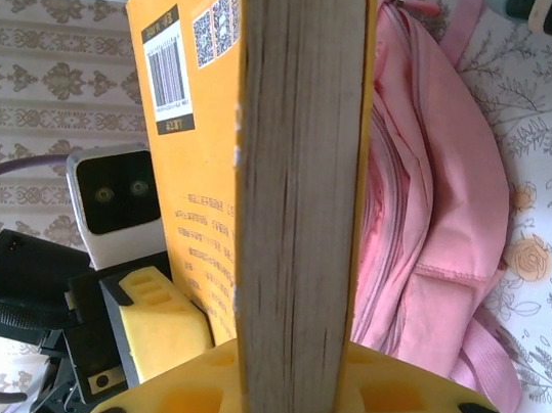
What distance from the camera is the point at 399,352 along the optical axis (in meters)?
0.293

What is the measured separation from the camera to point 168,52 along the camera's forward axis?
0.132 metres

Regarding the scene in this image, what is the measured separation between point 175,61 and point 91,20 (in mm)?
754

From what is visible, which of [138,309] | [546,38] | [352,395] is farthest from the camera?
[546,38]

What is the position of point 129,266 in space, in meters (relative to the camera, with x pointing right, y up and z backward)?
(-0.079, -0.032, -0.217)

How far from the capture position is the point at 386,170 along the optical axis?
277 millimetres

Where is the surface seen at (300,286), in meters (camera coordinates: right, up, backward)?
(0.003, -0.011, -0.054)

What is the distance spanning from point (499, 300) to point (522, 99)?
5.23 inches

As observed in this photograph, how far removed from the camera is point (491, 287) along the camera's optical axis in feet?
0.871

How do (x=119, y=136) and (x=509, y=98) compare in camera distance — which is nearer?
(x=509, y=98)

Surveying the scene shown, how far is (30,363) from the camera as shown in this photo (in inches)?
26.92

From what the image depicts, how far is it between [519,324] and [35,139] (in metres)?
0.797

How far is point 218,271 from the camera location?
135mm

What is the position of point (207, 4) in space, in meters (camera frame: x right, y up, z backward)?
(-0.018, 0.052, -0.104)

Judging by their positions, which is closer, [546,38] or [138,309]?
[138,309]

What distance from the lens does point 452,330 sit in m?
0.267

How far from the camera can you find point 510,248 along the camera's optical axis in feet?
0.843

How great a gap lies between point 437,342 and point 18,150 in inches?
30.16

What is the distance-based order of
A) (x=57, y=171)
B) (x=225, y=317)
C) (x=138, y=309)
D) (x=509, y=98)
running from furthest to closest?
(x=57, y=171)
(x=509, y=98)
(x=138, y=309)
(x=225, y=317)

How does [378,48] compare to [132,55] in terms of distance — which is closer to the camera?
[378,48]

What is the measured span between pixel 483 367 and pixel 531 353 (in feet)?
0.101

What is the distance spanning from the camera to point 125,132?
30.40 inches

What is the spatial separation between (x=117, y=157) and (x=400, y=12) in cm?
25.3
